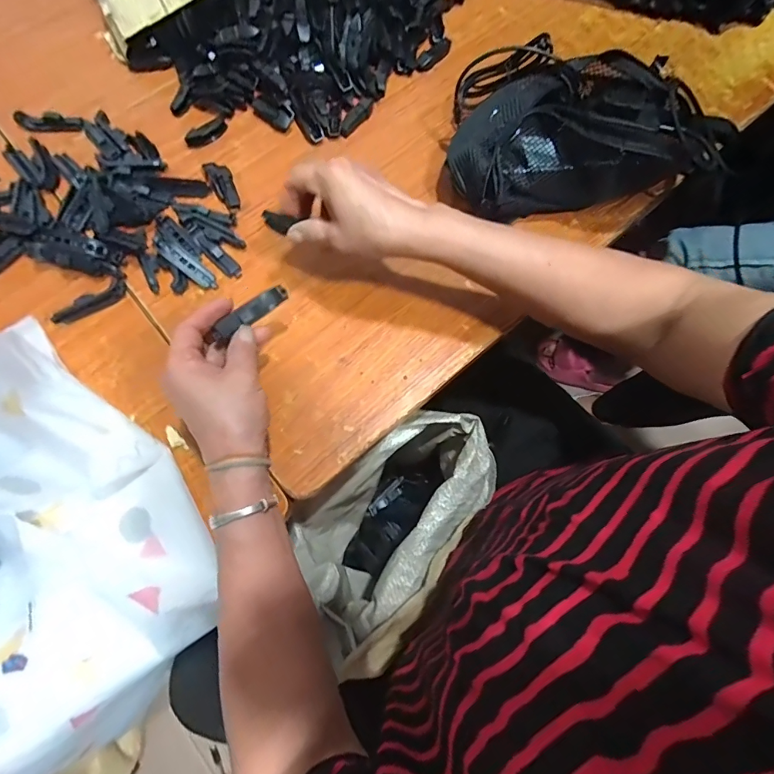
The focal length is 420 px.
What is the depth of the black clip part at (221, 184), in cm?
47.9
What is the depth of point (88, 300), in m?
0.434
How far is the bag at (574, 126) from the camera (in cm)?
45.2
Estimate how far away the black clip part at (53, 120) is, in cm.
50.1
